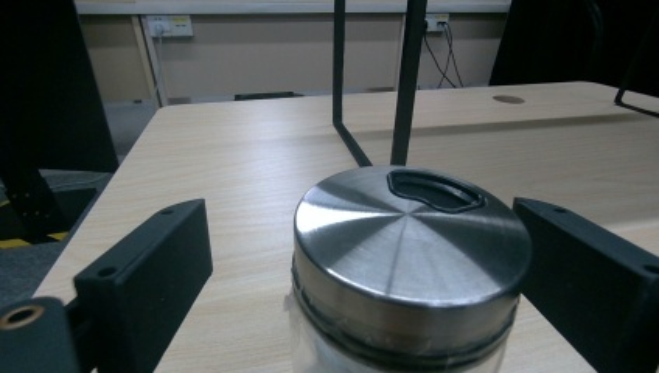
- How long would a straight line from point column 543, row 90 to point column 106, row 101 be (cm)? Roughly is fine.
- ~167 centimeters
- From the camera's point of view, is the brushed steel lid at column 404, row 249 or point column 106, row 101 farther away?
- point column 106, row 101
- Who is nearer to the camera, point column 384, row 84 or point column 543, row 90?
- point column 543, row 90
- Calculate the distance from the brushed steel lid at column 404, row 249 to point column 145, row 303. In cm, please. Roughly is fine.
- ~6 centimeters
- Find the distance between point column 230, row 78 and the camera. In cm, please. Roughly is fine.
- ~158 centimeters
